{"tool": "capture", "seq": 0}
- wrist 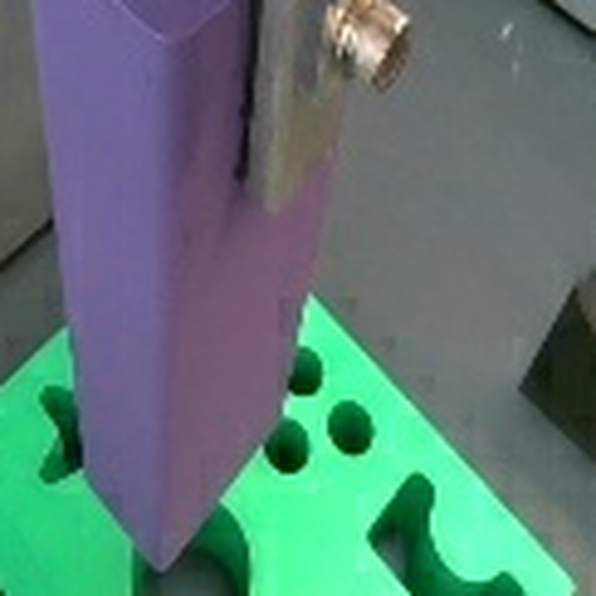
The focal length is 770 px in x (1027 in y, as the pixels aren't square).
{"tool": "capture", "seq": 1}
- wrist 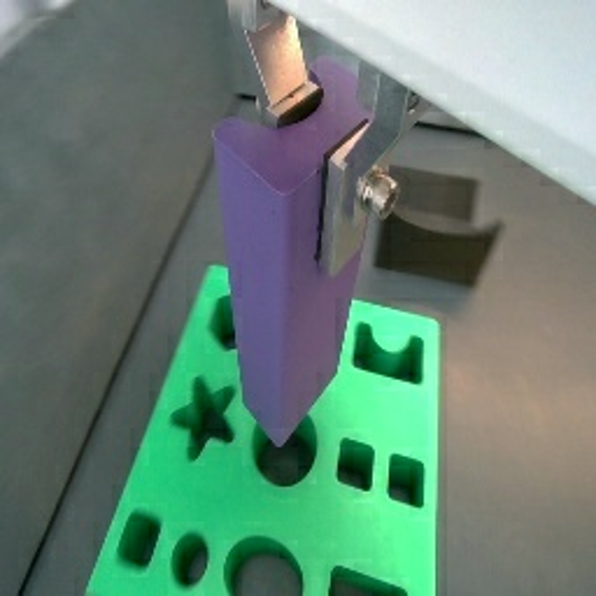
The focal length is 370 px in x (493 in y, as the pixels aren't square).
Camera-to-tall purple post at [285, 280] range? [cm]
Roughly 13.9 cm from the viewpoint.

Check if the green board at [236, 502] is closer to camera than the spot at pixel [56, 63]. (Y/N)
Y

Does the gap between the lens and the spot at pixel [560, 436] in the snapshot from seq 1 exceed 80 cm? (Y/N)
N

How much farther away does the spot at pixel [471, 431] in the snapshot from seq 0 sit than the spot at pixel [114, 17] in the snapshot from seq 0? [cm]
32.3 cm.

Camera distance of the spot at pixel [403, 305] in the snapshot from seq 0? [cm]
Depth: 46.7 cm.

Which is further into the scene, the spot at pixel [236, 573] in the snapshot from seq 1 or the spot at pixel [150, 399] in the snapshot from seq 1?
The farther one is the spot at pixel [150, 399] in the snapshot from seq 1.

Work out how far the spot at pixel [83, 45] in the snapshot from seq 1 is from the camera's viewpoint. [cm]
I'd estimate 36.8 cm.

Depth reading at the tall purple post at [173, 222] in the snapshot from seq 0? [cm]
Close to 13.6 cm.

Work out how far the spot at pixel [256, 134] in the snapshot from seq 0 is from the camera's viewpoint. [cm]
Estimated at 13.7 cm.

